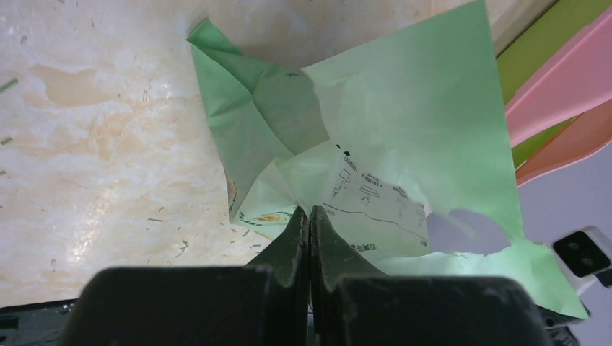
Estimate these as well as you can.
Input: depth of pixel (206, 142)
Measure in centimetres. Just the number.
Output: 28.0
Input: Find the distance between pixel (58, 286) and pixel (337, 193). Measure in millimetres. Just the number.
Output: 315
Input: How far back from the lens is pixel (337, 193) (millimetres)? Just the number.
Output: 171
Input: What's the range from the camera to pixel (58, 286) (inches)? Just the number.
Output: 12.1
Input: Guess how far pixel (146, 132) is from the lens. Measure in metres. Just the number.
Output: 0.245
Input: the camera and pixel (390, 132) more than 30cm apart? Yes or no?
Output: no
